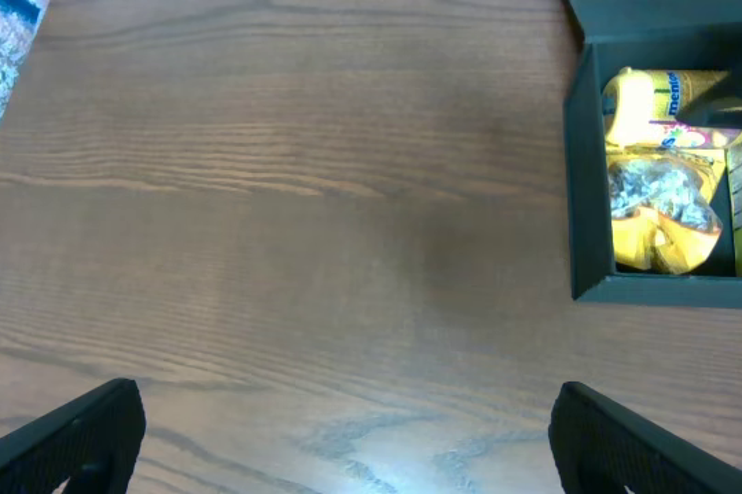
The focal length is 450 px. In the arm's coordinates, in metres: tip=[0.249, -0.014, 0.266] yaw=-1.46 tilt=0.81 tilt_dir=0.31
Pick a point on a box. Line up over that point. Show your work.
Box: pixel (694, 34)
Where the gripper would land: (414, 403)
Gap right in the picture ≈ 0.213 m
Gap up in the picture ≈ 0.246 m
Picture right, in the arm's axes = (cos(yaw), sin(yaw)) = (cos(-1.46), sin(-1.46)) = (0.111, -0.994)
Picture up, in the arm's axes = (-sin(yaw), cos(yaw)) = (0.994, 0.111)
Move = gap right × picture right + gap up × picture up = 0.213 × (0.111, -0.994) + 0.246 × (0.994, 0.111) = (0.268, -0.184) m
New position = tip + move = (0.249, -0.014) + (0.268, -0.184) = (0.517, -0.198) m
Distance to move = √(0.268² + (-0.184)²) = 0.325 m
Lined up already (within 0.02 m)? 0.325 ≥ 0.02, so no
